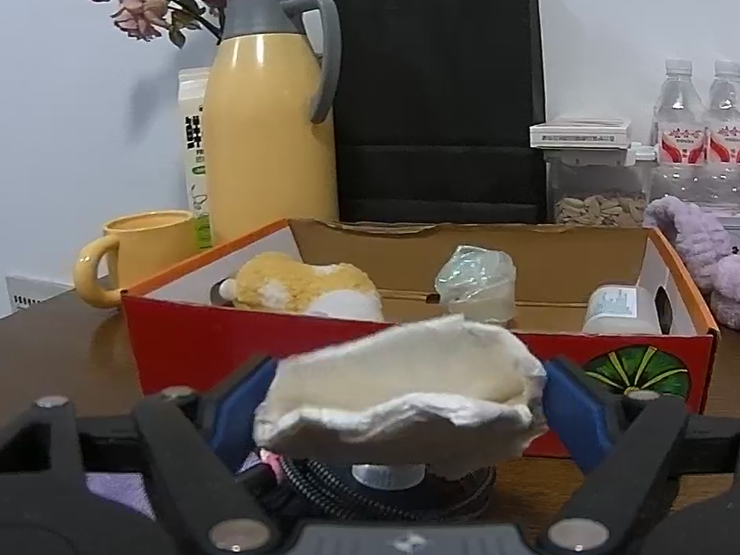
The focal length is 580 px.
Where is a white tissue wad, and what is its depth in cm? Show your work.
Position in the image: (451, 371)
Endpoints: (394, 464), (413, 322)
Apparent size = √((413 - 394)² + (464 - 322)²) = 143 px
Physical size ≈ 3.4 cm
Depth = focal length · physical size / apparent size = 580 · 3.4 / 143 = 13.8 cm
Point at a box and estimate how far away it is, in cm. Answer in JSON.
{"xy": [184, 339], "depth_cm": 30.7}
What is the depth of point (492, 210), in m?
0.628
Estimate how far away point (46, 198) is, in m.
1.050
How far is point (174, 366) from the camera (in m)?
0.315
